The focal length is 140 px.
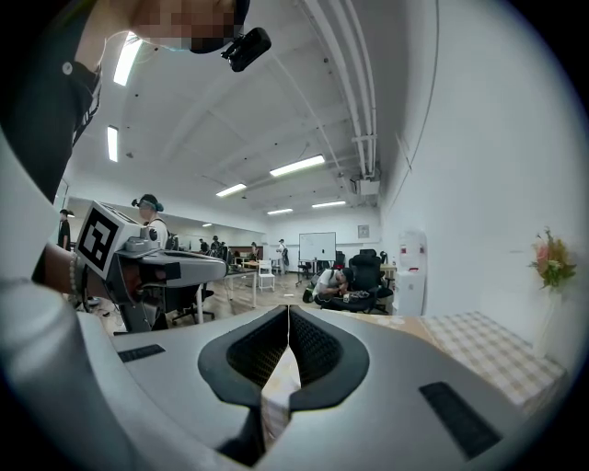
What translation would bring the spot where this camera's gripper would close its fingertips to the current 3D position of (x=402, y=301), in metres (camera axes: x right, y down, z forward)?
(1.206, 0.660, 1.099)

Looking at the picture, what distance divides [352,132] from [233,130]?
2574 millimetres

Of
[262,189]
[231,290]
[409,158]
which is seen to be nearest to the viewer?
[409,158]

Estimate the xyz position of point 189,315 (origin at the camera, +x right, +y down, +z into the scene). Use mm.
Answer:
(-1686, 1304, 1772)

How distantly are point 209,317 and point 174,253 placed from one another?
2431 millimetres

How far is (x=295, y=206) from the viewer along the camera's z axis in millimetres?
5407

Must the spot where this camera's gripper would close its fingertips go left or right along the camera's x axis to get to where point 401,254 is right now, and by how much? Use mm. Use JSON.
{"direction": "right", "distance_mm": 1282}

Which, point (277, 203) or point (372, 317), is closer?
point (372, 317)

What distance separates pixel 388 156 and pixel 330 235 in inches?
101.72

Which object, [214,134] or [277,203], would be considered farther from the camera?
[277,203]

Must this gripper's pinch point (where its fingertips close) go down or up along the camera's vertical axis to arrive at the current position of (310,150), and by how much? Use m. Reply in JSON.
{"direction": "up", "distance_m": 2.158}

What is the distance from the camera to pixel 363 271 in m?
1.918

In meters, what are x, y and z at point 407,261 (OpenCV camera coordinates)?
(1.289, 0.290, 1.299)

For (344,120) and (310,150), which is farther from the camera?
(310,150)

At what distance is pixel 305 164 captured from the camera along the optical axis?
256.1cm

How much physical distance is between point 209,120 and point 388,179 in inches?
163.25

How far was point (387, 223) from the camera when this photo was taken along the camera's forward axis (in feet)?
11.229

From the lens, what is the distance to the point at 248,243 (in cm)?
545.9

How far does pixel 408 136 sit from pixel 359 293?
214.5cm

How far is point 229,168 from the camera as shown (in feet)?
12.456

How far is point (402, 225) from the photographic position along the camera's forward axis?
6.818ft

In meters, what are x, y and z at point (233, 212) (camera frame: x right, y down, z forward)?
(-2.443, -0.949, 5.430)

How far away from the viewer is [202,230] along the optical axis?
539.4 cm

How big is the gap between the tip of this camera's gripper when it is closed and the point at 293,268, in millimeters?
5399

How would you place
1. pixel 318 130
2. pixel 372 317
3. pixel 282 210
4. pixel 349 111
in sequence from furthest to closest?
pixel 282 210, pixel 318 130, pixel 349 111, pixel 372 317

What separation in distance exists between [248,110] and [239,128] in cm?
49.0

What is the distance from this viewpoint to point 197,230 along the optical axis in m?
5.365
